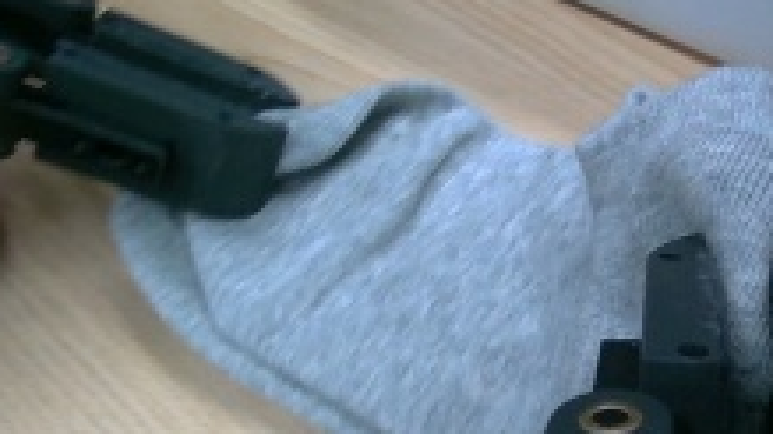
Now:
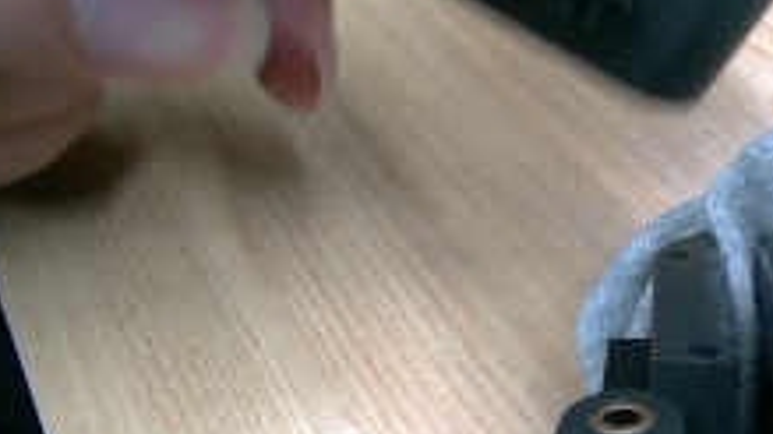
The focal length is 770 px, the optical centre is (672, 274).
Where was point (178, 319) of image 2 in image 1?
out of view
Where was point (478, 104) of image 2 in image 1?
hidden
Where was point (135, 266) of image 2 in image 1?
out of view
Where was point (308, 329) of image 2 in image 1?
out of view
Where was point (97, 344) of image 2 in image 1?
out of view
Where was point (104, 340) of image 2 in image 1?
out of view
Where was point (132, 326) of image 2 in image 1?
out of view
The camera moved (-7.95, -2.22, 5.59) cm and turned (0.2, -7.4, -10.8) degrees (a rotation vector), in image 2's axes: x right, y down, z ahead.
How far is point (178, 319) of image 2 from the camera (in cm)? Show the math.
In image 1: out of view, so can't triangulate
Depth ≈ 13.2 cm
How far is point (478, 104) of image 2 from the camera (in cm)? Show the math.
In image 1: hidden, so can't triangulate
Depth ≈ 16.0 cm
